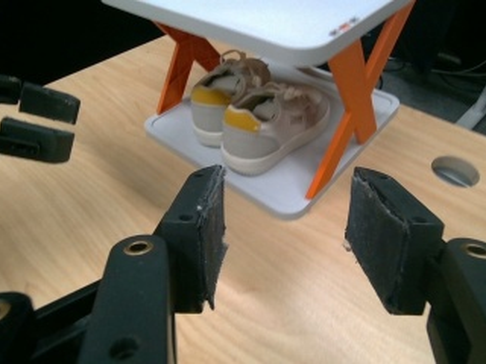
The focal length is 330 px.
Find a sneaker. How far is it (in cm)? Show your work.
Pixel: (278, 117)
Opposite edges: (249, 91), (289, 150)
Apparent span = sqrt((289 - 249)^2 + (150 - 91)^2) = 71 px
Physical span ≈ 7.5 cm
Distance = focal length * physical span / apparent span = 330 * 7.5 / 71 = 34.9 cm
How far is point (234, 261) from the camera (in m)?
0.293
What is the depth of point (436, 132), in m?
0.411
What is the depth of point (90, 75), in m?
0.529
